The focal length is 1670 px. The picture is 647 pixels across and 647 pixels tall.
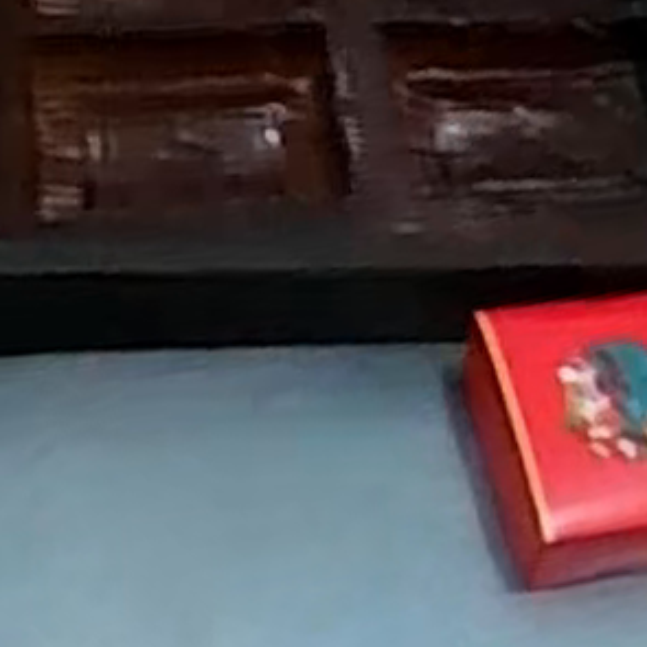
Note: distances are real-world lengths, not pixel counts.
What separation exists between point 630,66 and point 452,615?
239 millimetres

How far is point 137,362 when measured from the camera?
1.989 ft

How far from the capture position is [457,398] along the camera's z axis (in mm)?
591

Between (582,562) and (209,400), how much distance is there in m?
0.143

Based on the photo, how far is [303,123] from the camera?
0.641m

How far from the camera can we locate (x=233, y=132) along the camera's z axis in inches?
25.14

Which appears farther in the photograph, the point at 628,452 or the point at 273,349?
the point at 273,349

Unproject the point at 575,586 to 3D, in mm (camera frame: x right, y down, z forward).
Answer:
(85, 89, 568)

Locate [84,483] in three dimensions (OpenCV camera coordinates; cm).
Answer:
(-8.1, 5.4, 58.1)

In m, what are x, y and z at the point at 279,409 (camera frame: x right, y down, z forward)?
(-0.015, 0.030, 0.598)

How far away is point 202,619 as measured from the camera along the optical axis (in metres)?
0.556

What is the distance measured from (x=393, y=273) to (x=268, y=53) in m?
0.122

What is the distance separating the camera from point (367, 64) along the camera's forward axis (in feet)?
2.150

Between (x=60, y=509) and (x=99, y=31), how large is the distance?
0.640ft

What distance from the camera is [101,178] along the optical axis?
62.6cm

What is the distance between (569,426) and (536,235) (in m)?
0.081

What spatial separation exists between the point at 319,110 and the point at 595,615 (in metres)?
0.217

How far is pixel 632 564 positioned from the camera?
56.9 cm

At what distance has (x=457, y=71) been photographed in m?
0.662

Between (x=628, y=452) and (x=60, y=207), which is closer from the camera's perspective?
(x=628, y=452)
